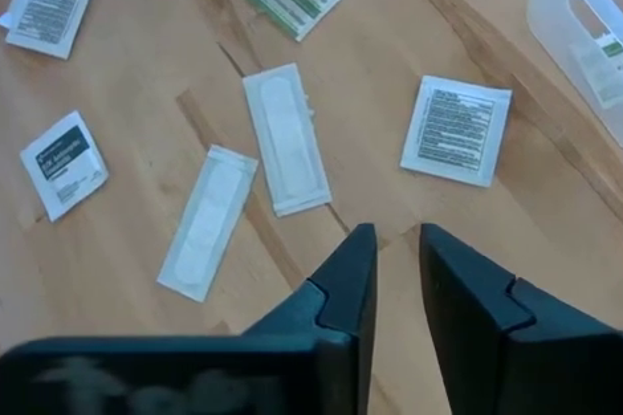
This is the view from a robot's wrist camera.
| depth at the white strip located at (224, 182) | 26.2 cm. |
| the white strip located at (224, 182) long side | 8.9 cm. |
